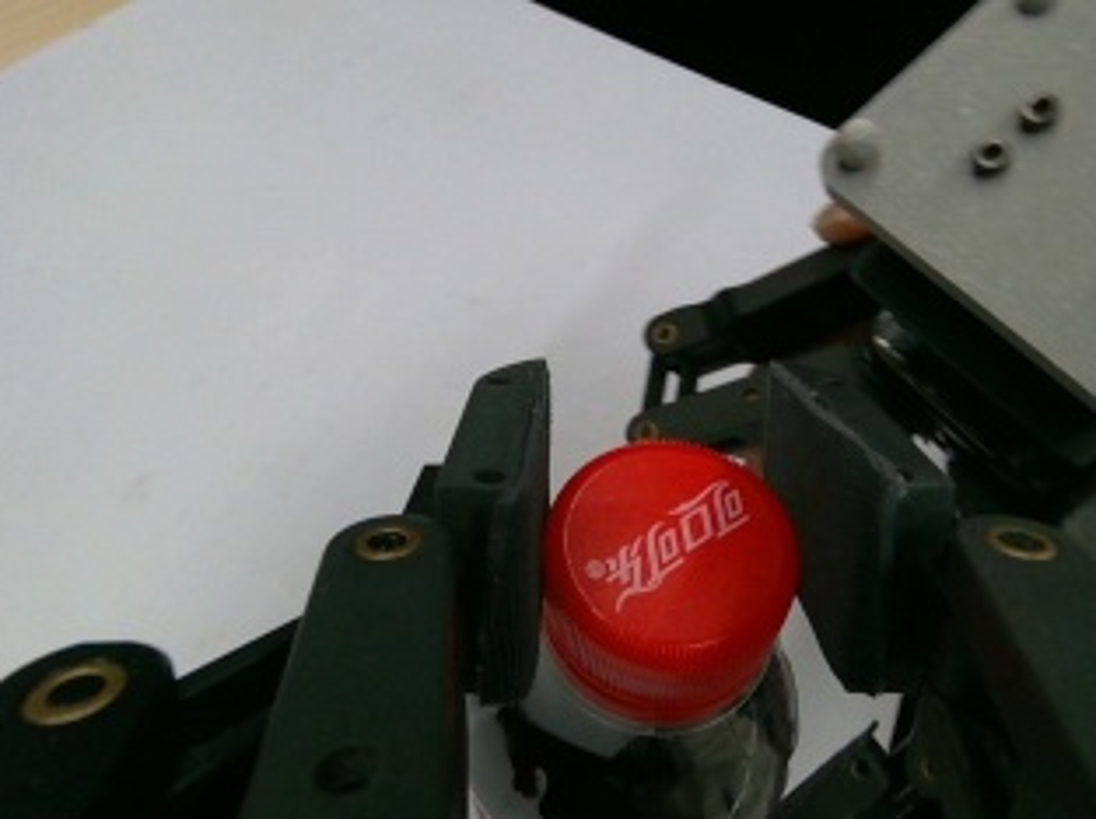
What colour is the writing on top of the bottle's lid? White
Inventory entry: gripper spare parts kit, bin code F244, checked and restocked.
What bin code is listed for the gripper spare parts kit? The bin code listed is F244.
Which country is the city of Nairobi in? Nairobi is in Kenya.
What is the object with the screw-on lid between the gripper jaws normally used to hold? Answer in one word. Drinks
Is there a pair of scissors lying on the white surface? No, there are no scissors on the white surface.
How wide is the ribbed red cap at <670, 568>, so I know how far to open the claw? around 3 centimetres
